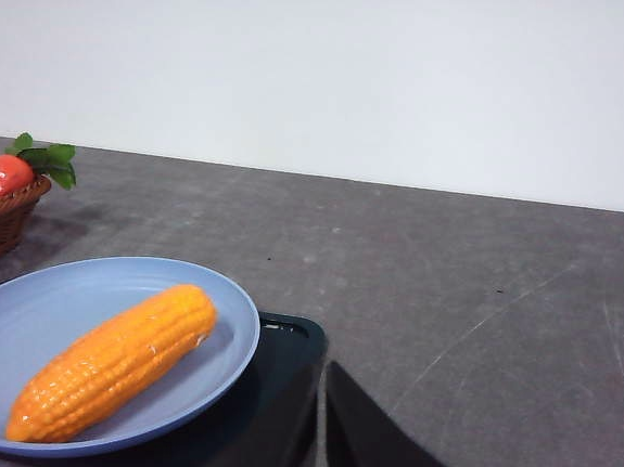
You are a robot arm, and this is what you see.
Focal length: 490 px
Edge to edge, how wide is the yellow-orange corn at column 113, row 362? 4 cm
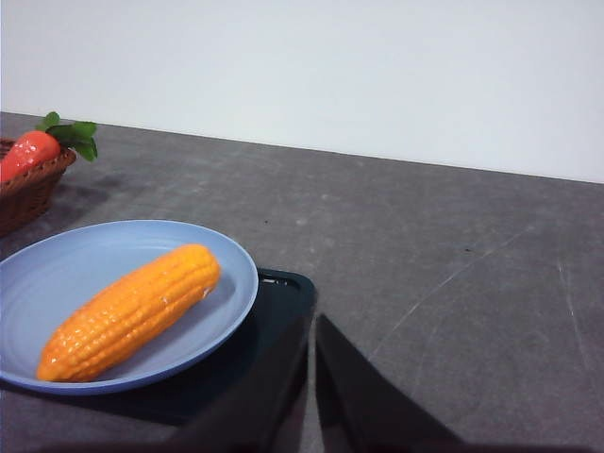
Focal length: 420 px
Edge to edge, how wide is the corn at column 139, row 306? 4 cm
